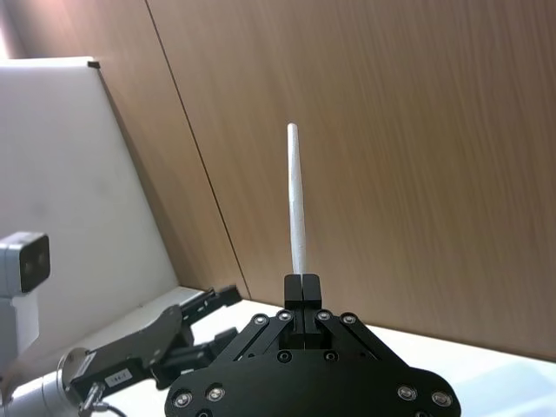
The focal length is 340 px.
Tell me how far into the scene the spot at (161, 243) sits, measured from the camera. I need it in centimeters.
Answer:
96 cm
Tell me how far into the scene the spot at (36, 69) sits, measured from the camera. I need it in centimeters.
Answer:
74 cm
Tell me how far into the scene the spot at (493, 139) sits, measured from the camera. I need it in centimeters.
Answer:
33 cm
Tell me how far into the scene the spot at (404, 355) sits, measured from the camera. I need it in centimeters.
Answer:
45 cm
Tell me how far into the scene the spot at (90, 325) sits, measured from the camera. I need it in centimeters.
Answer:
82 cm
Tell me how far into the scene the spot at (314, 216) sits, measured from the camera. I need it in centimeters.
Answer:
53 cm
